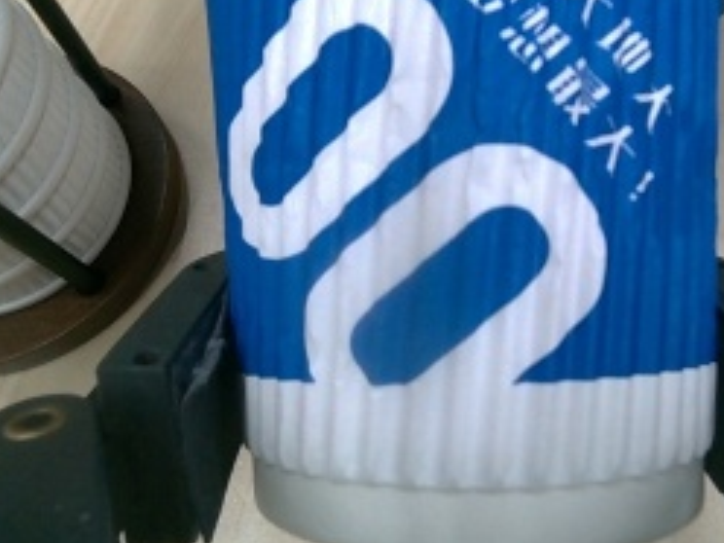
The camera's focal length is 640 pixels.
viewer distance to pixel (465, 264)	5.5 centimeters
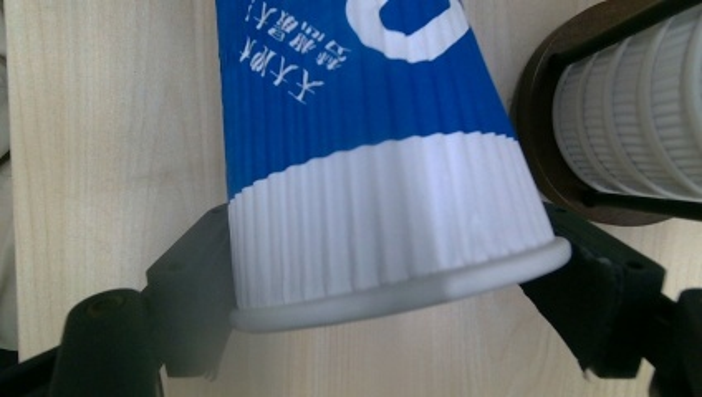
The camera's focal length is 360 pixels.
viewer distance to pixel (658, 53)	11.4 centimeters
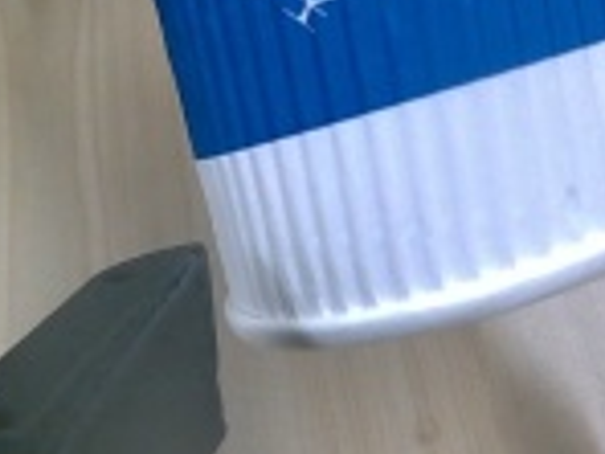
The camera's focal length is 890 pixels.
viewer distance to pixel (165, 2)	11.1 centimeters
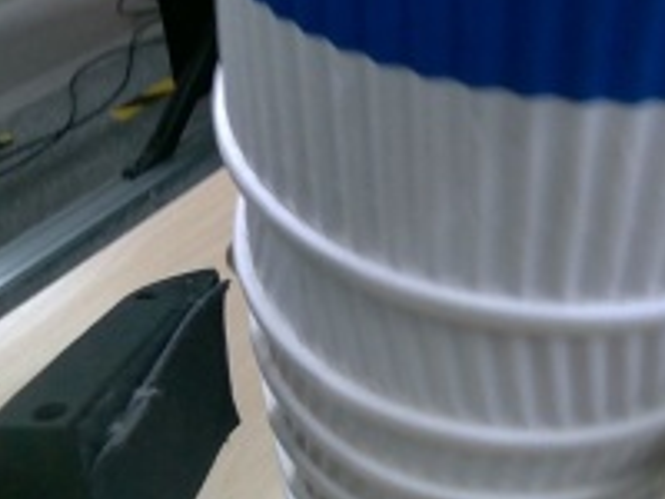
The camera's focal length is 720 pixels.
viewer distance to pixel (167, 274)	47.3 centimeters
